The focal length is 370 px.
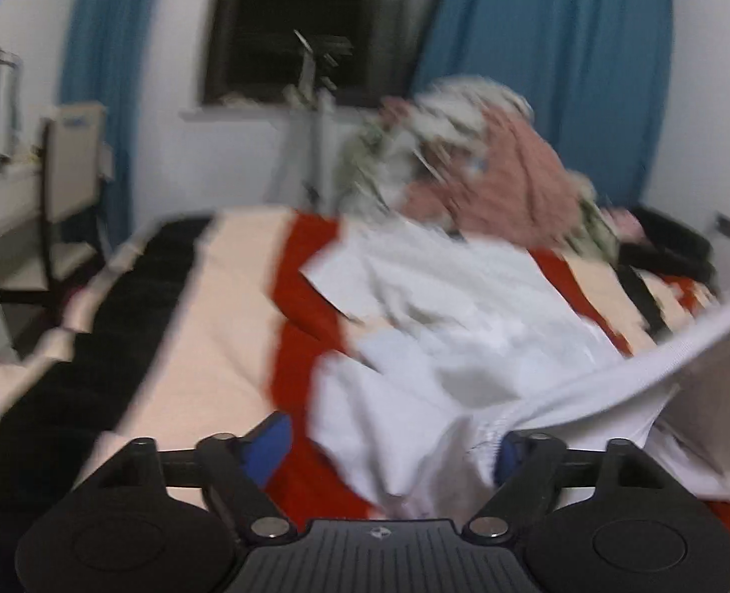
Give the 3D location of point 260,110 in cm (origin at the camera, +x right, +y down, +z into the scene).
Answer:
(-44.5, -79.3, 139.7)

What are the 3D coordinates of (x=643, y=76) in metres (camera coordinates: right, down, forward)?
(1.393, -1.189, 1.254)

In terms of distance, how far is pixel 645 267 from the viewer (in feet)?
3.39

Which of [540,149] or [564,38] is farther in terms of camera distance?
[564,38]

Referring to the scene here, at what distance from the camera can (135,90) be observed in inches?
46.53

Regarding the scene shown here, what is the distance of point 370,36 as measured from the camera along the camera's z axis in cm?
138.4

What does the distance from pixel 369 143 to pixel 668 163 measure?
1.69 m

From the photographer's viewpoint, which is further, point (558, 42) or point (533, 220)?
point (558, 42)

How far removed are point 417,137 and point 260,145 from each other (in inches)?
27.81

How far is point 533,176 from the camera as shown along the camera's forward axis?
965mm

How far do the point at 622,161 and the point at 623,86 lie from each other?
41.1cm

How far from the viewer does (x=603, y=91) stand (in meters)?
1.32

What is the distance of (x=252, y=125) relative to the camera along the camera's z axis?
1.42 m

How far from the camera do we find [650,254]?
1015mm

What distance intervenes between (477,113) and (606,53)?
1.04 metres

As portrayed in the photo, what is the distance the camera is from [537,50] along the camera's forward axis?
125.7 centimetres

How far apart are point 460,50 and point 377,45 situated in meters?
0.38

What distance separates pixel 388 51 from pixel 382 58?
4.4cm

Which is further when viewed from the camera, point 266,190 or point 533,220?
point 266,190

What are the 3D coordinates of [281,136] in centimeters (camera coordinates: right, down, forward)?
(-35.3, -68.0, 144.8)

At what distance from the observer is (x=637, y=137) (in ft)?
4.66
